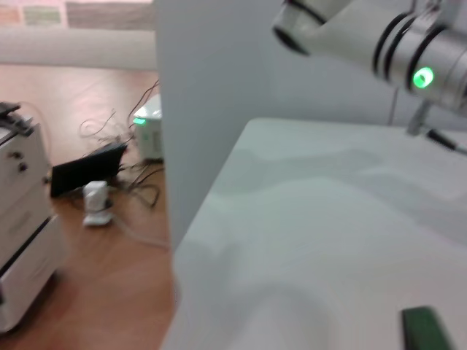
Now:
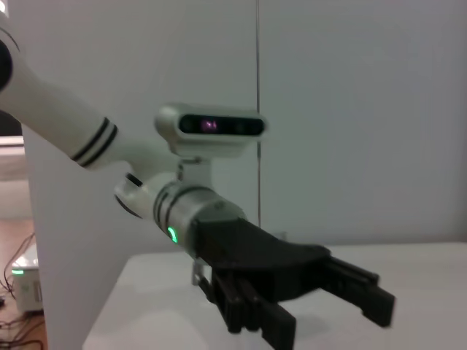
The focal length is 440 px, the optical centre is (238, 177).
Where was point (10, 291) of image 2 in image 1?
[132, 138]
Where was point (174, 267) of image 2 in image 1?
[296, 136]
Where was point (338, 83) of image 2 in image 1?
out of view
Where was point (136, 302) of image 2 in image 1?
[256, 164]
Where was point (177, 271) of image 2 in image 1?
[299, 140]
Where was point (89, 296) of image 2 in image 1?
[207, 152]
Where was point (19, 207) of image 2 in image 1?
[140, 59]
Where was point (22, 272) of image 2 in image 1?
[144, 121]
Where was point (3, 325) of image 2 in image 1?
[126, 168]
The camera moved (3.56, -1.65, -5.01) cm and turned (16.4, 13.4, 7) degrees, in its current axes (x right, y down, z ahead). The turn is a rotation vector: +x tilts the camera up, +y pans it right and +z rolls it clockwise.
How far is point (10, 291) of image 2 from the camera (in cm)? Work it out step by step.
Same point in image 1: (132, 138)
Lens distortion: small
Corrected for the turn = (132, 138) rotated by (-16.4, -13.4, -7) degrees = (14, 290)
Disparity in x = 14 − 10 = 4 px, too small to triangulate
Depth ≈ 202.8 cm
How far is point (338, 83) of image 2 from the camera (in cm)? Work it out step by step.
Same point in image 1: out of view, so can't triangulate
Depth ≈ 70.8 cm
